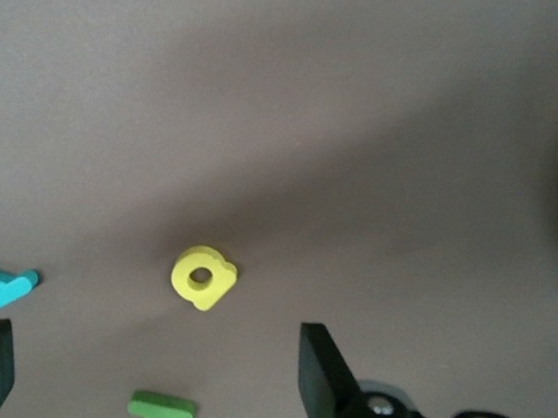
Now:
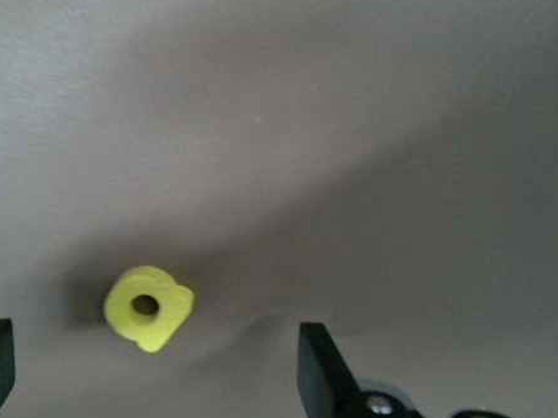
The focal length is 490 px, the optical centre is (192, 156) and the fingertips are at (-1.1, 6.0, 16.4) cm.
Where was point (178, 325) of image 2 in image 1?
[226, 290]
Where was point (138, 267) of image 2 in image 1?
[196, 245]
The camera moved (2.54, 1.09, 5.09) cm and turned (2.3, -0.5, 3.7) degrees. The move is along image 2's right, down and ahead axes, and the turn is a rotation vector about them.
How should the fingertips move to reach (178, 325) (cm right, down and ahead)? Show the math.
Same point in image 1: (226, 290)
Lens distortion: small
With the camera's turn undone = (226, 290) rotated by (-2.3, 0.5, -3.7) degrees = (240, 309)
Shift in x = 240 - 178 = 62 px
Pixels from centre = 240 - 192 = 48 px
Depth = (focal length * move right - pixels from centre * move ahead) / shift = (490 * 2.54 - 48 * 5.09) / 62 = (1244.6 - 244.32) / 62 = 1000.28 / 62 = 16.1 cm
Right of the camera = (x - centre x) * depth / focal length = (178 - 192) * 16.1 / 490 = -0.5 cm
Down from the camera = (y - centre y) * depth / focal length = (325 - 156) * 16.1 / 490 = 5.6 cm
Offset = (right, down, depth) - fingertips = (-0.5, 5.6, 16.1) - (-1.1, 6.0, 16.4) = (0.6, -0.4, -0.3) cm
Would the fingertips close on that exact spot? yes
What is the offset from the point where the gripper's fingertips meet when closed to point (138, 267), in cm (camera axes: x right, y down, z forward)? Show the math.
Same point in image 1: (196, 245)
Lens distortion: small
With the camera's turn undone = (196, 245) rotated by (-2.3, 0.5, -3.7) degrees = (207, 265)
Shift in x = 207 - 138 = 69 px
Pixels from centre = 207 - 192 = 15 px
Depth = (focal length * move right - pixels from centre * move ahead) / shift = (490 * 2.54 - 15 * 5.09) / 69 = (1244.6 - 76.35) / 69 = 1168.25 / 69 = 16.9 cm
Right of the camera = (x - centre x) * depth / focal length = (138 - 192) * 16.9 / 490 = -1.9 cm
Down from the camera = (y - centre y) * depth / focal length = (267 - 156) * 16.9 / 490 = 3.8 cm
Offset = (right, down, depth) - fingertips = (-1.9, 3.8, 16.9) - (-1.1, 6.0, 16.4) = (-0.8, -2.2, 0.5) cm
Would the fingertips close on that exact spot? no
